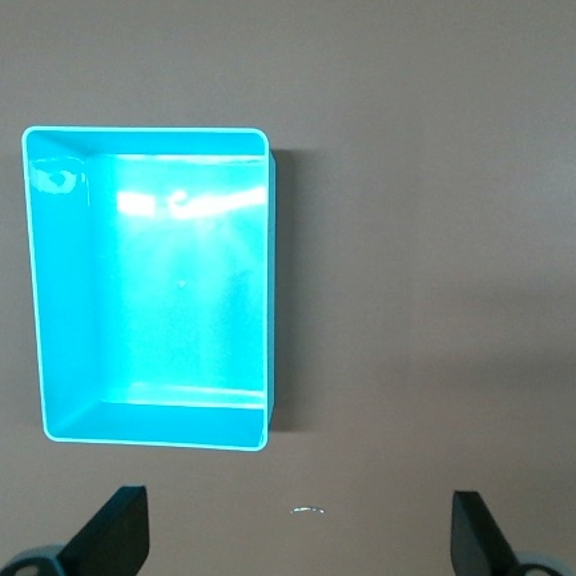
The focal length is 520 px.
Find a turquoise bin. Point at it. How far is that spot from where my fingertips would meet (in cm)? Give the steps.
Where the fingertips would meet: at (301, 519), depth ≈ 16.4 cm
Turquoise bin: at (150, 220), depth ≈ 59.8 cm
Ahead = object depth - fingertip depth = 59.8 - 16.4 = 43.4 cm
Right of the fingertips ≈ -20.3 cm
Down from the fingertips ≈ -18.4 cm
Total distance = √(ahead² + right² + down²) = √(43.4² + (-20.3)² + (-18.4)²) = 51.3 cm
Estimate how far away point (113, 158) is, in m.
0.587
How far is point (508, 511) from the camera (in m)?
0.642
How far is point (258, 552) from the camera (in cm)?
66.6
